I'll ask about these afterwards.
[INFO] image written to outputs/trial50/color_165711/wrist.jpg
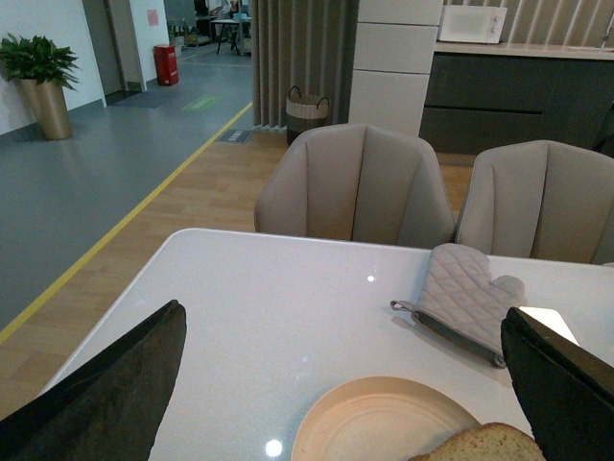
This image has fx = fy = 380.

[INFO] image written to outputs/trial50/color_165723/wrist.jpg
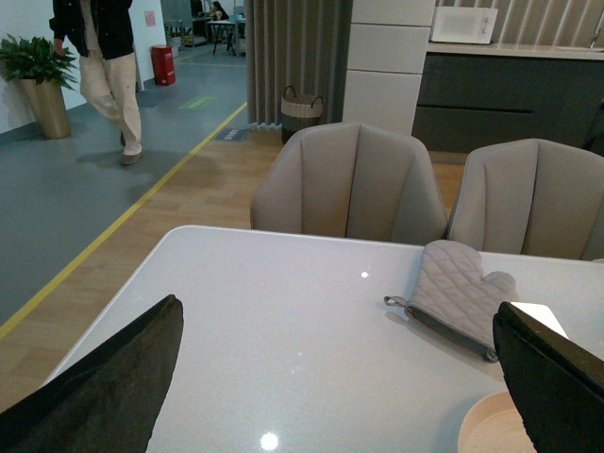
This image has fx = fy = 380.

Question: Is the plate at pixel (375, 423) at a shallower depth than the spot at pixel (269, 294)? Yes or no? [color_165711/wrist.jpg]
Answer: Yes

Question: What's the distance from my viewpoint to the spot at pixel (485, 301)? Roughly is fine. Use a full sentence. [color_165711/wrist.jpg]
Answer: Seen from the camera, the spot at pixel (485, 301) lies at a depth of 60 centimeters.

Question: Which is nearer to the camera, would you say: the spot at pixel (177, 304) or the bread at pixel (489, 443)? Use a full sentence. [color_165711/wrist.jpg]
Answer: Between the bread at pixel (489, 443) and the spot at pixel (177, 304), the nearer to the camera turns out to be the spot at pixel (177, 304).

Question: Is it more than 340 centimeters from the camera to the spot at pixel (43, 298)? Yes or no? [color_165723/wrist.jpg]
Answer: No

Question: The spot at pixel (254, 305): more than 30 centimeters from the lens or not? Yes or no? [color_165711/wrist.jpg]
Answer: Yes

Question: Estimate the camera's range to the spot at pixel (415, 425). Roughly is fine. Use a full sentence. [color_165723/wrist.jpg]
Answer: The spot at pixel (415, 425) has a depth from the camera of 44 centimeters.

